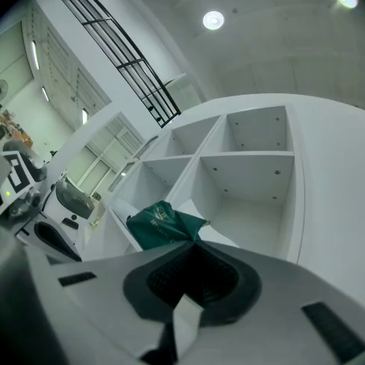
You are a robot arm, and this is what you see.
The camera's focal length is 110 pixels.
Between point (203, 121) and point (246, 124), the nearer to the camera turns out to be point (246, 124).
Point (167, 83) sits deeper in the scene than point (257, 175), by 242 cm.
From the lens, point (149, 134) is about 204 cm away.
Point (192, 93) sits 302 cm from the camera.
The range from the camera to point (135, 193) is 63 cm.
The real-world distance between point (192, 93) and point (167, 83) is approximately 84 cm.
In the real scene, point (135, 193) and point (149, 134) are separated by 176 cm, point to point.
Going straight from point (257, 175) to point (203, 121) covers 45 cm.
